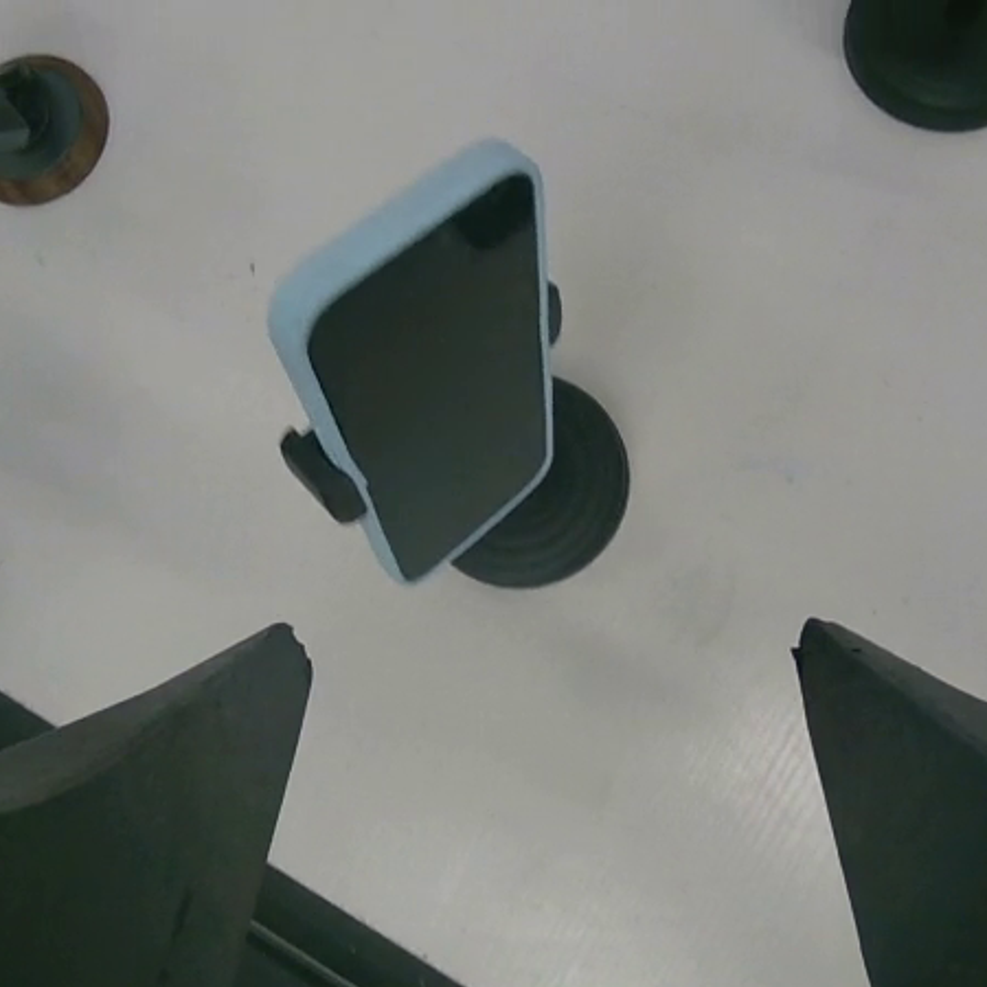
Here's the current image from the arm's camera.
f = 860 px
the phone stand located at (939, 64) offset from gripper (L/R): 19.9 centimeters right.
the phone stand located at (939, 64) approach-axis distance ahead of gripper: 39.0 centimeters.
